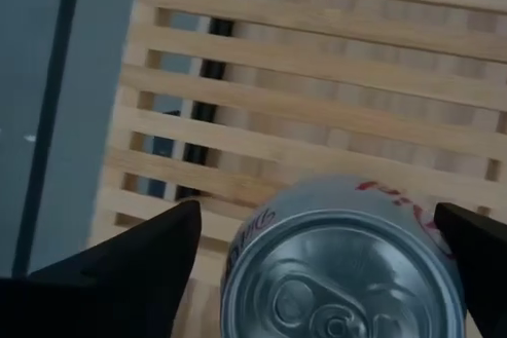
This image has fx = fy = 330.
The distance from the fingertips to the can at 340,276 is 0.027 m.
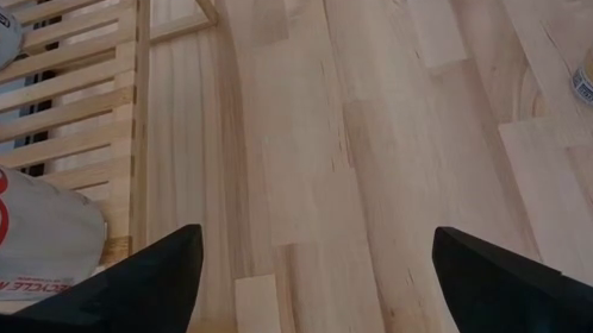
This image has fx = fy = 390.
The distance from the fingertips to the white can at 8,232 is 0.144 m.
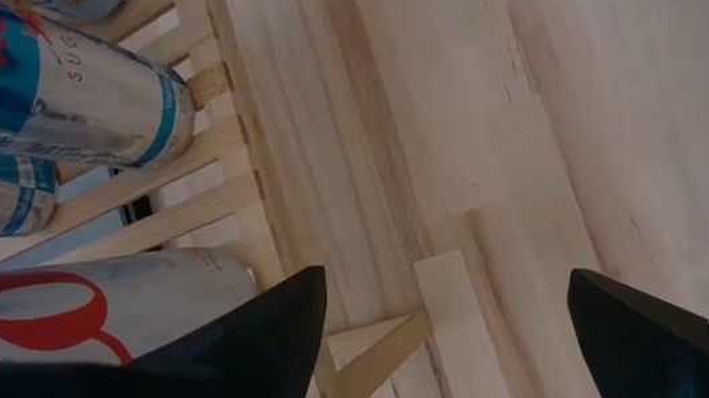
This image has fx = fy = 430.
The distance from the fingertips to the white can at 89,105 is 0.153 m.
